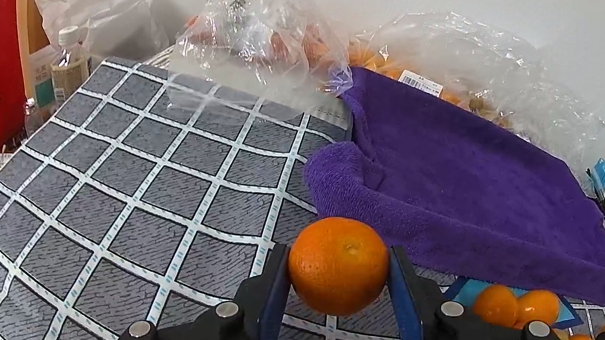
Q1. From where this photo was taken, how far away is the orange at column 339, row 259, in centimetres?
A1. Looking through the camera, the orange at column 339, row 259 is about 10.0 cm away.

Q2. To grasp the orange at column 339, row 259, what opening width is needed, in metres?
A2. A grasp on the orange at column 339, row 259 requires a jaw opening of about 0.037 m.

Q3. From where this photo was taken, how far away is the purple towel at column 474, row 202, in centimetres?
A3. In camera coordinates, the purple towel at column 474, row 202 has a depth of 24.9 cm.

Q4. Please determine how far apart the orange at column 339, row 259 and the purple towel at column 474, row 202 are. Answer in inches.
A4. The direct distance between the orange at column 339, row 259 and the purple towel at column 474, row 202 works out to 7.6 in.

